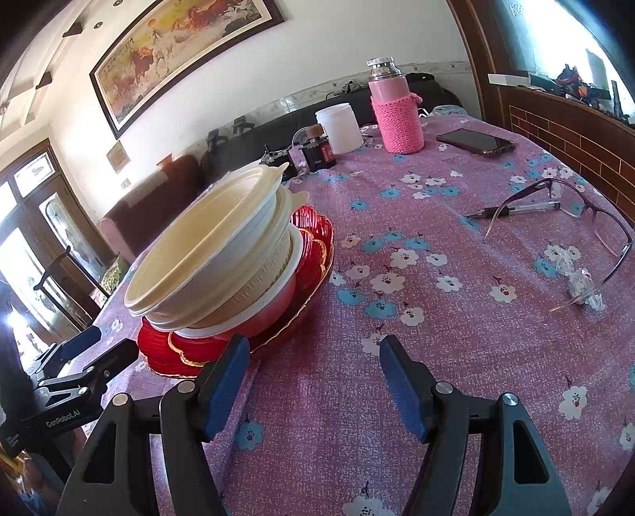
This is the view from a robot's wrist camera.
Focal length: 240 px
- the point at [185, 207] distance to camera: 1.6m
- camera range to the point at [251, 83]: 1.3m
- dist the point at [251, 83] to the point at [224, 408]: 1.9m
- the point at [285, 218] to the point at [202, 153] dist: 2.1m
- closer to viewer the point at [224, 408] vs the point at [158, 114]: the point at [224, 408]
- the point at [202, 153] distance from viewpoint: 1.7m
- the point at [285, 218] vs the point at [136, 115] farther: the point at [136, 115]
